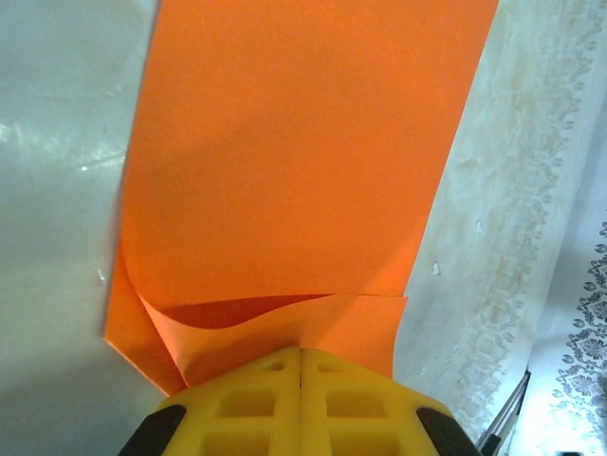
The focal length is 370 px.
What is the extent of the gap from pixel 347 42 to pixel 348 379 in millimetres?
72

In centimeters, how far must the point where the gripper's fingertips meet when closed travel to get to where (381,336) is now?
4.5

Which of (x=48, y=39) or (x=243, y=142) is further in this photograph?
(x=243, y=142)

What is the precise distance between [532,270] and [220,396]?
39.6 centimetres

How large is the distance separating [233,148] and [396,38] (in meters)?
0.06

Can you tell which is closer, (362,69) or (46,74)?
(46,74)

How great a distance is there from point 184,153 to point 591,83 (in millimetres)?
481

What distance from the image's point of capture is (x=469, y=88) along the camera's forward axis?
0.14 meters

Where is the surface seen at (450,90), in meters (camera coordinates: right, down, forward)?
(0.052, -0.047, 0.125)

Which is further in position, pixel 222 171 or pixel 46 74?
pixel 222 171

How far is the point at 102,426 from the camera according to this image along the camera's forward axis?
0.199 feet

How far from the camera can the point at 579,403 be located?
0.57 meters

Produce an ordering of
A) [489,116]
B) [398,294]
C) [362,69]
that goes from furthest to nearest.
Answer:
[489,116]
[398,294]
[362,69]

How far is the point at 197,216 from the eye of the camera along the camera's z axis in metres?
0.07

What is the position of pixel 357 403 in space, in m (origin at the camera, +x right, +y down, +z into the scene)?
(0.012, 0.034, 0.073)

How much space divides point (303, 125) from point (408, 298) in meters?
0.09

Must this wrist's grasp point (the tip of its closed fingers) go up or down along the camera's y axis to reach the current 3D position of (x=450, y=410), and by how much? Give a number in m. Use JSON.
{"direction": "down", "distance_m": 0.084}

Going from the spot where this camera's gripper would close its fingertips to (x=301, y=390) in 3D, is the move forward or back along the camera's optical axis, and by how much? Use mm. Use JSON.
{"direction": "back", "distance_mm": 24}

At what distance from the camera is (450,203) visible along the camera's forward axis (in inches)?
6.11

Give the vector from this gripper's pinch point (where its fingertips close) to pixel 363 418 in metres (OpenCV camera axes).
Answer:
(0.010, -0.003, -0.033)

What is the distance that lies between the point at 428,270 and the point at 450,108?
0.209ft

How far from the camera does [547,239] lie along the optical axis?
40.8 cm

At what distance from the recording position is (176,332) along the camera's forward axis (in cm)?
6.7

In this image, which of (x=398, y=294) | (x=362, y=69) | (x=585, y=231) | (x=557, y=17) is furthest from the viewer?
(x=585, y=231)

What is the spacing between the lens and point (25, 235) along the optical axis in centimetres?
4.7

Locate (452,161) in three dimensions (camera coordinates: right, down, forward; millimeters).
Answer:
(61, -27, 146)

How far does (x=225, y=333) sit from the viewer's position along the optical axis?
7.6 cm
